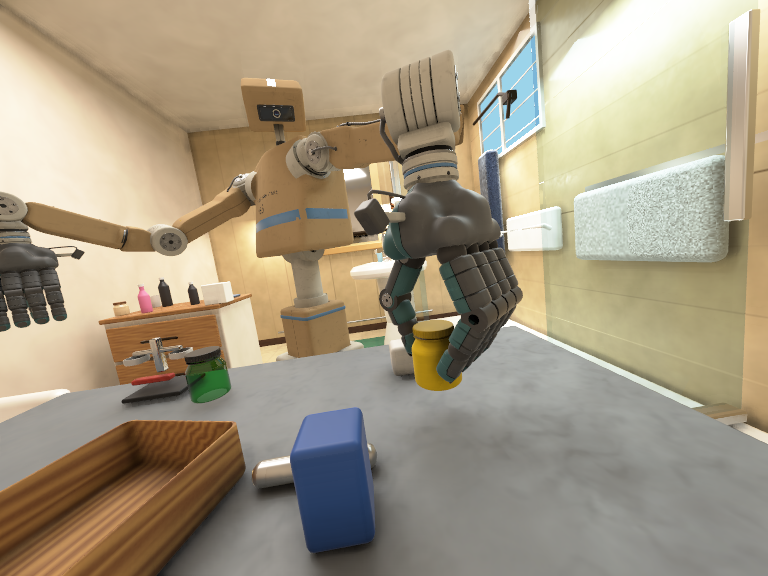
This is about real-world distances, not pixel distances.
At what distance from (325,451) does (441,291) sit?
3.551 m

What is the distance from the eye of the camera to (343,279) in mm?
3527

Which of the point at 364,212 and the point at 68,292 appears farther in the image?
the point at 68,292

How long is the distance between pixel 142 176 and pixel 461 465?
3.331 metres

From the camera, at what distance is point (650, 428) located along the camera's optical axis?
0.266 metres

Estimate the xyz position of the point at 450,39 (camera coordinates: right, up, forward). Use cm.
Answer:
(56.1, 209.6, 228.1)

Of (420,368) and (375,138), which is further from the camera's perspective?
(375,138)

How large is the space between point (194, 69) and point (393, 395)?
312.6 cm

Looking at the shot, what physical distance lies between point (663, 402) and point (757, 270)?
1.408m

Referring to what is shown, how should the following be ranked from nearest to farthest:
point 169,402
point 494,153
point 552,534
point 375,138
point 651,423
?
1. point 552,534
2. point 651,423
3. point 169,402
4. point 375,138
5. point 494,153

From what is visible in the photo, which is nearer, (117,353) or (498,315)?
(498,315)

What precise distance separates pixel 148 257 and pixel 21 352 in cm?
112.0

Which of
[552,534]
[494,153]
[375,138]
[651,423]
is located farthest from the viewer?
[494,153]

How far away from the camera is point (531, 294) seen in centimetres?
258.8

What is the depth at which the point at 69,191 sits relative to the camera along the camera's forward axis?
179.0 cm

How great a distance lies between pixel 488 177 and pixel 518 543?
3070mm

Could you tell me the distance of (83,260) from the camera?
181.8 centimetres

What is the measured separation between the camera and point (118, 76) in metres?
2.205

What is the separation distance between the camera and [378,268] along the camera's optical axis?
2.523 m

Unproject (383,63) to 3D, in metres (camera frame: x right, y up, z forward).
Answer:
(-0.005, 2.045, 2.463)

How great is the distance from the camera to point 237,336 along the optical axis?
6.308 ft

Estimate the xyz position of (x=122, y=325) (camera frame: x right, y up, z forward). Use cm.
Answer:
(-165.6, -23.7, 171.3)

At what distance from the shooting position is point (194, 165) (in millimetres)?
3241
